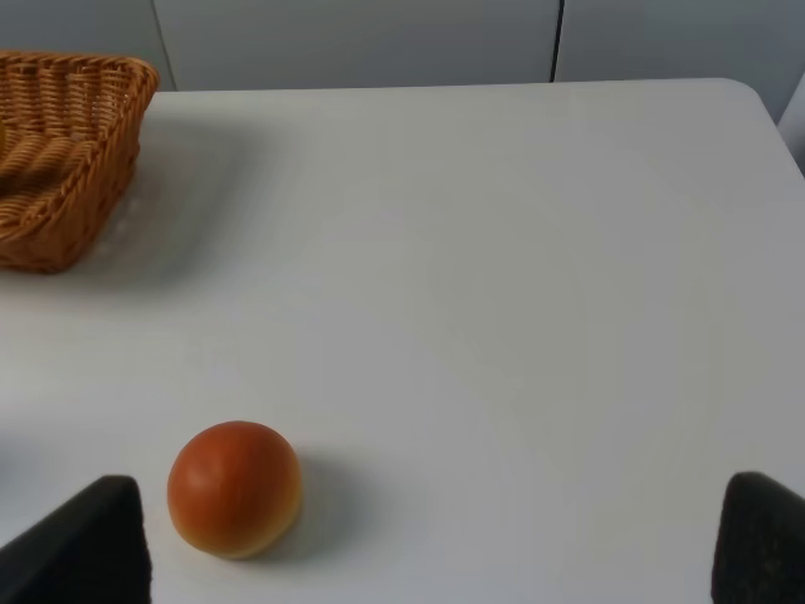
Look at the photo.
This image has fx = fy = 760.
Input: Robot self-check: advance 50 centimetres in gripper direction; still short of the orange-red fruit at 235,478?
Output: no
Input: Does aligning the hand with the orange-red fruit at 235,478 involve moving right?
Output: no
